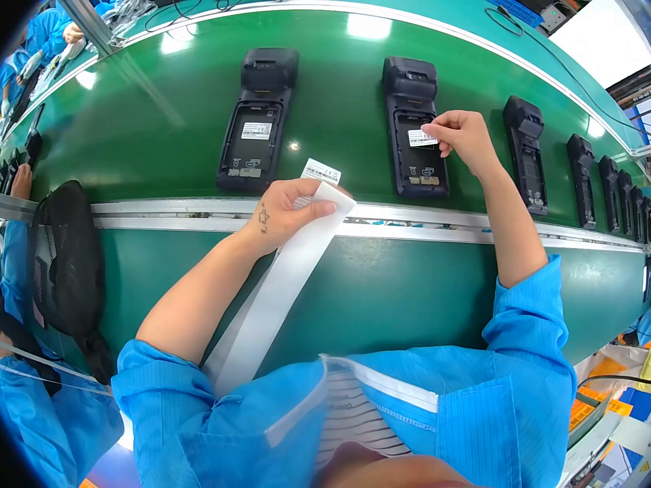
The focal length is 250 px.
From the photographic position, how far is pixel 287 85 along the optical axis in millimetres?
300

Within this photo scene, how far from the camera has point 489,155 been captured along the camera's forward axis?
0.246m

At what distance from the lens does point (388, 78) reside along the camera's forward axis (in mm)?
298

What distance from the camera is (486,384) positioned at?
0.482ft

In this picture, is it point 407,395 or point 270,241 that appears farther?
point 270,241

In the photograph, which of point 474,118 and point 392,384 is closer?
point 392,384

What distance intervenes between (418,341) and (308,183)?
0.250 meters

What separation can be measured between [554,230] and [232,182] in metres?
0.572

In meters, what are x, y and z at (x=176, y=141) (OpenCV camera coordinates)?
(-0.647, -0.435, 0.868)

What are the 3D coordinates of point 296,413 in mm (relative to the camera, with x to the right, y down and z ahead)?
(-25, 133, 164)

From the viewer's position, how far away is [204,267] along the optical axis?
256 millimetres

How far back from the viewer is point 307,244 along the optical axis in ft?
0.895

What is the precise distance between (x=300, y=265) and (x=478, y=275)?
0.251 meters

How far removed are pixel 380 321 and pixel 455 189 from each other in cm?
24.6

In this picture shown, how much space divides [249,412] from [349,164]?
0.319 meters

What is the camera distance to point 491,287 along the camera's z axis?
0.311 meters

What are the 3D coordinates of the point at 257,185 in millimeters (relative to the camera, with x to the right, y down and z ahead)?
(-85, -73, 299)

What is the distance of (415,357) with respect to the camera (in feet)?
0.800

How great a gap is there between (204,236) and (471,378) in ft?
1.452

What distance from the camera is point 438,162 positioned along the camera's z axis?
0.312 metres
